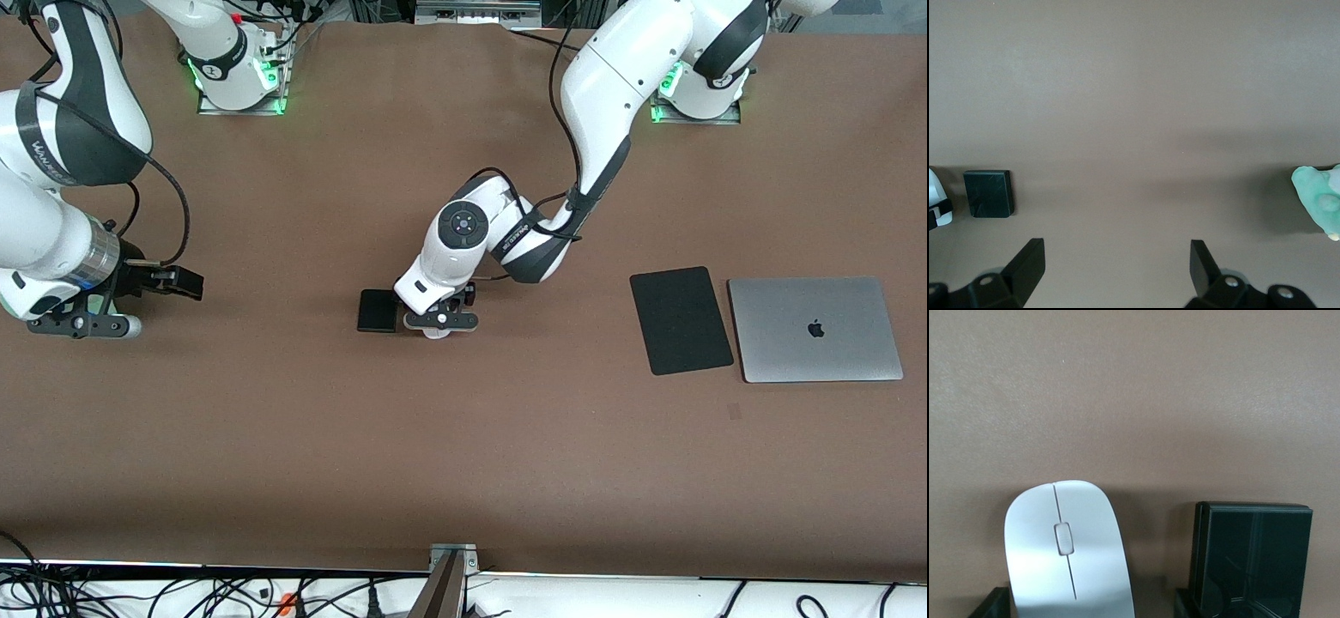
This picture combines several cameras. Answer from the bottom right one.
Q: What movement along the gripper's own three axes takes its tips to the white mouse at (1070, 565) in centimeters? No need to be exact. Tell me briefly.
A: Travel 1 cm left, 3 cm up and 2 cm back.
